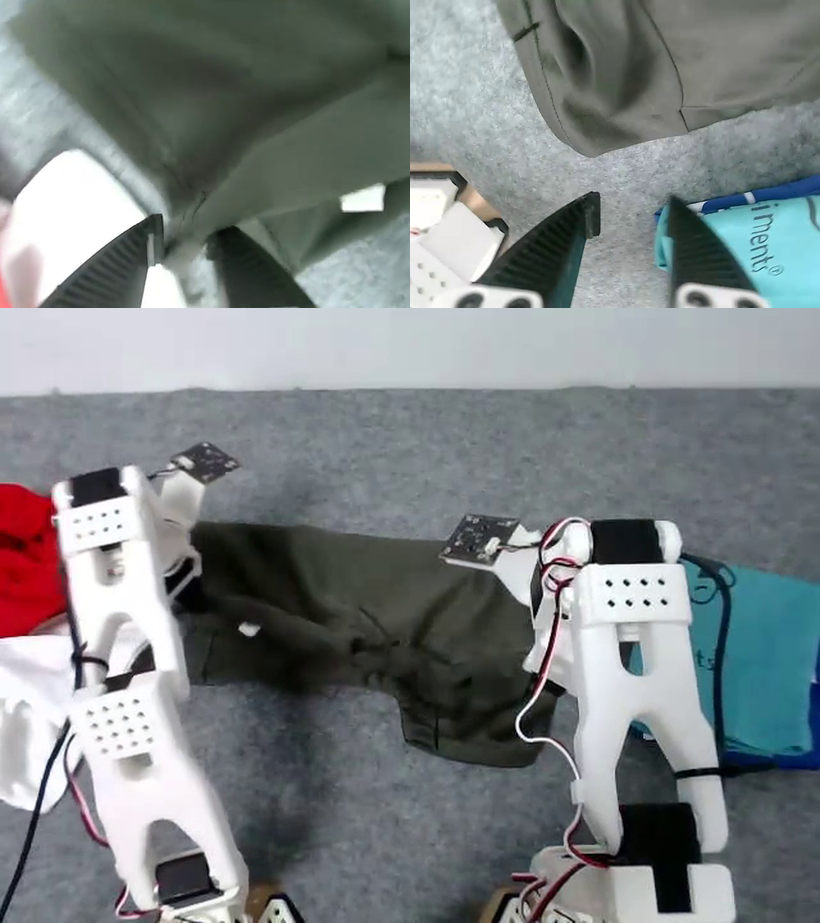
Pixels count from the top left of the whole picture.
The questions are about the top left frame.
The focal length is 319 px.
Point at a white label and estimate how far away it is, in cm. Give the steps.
Pixel: (363, 198)
Endpoints: (339, 199), (383, 197)
Size in the image = √((383 − 339)² + (199 − 197)²) = 44 px
Real size ≈ 1.9 cm
Distance from the camera = focal length × real size / size in the image = 319 × 1.9 / 44 = 13.8 cm
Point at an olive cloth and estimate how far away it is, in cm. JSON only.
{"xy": [241, 105], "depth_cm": 13.9}
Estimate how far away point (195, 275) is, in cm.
17.3
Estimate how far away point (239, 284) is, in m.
0.09
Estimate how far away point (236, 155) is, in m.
0.14
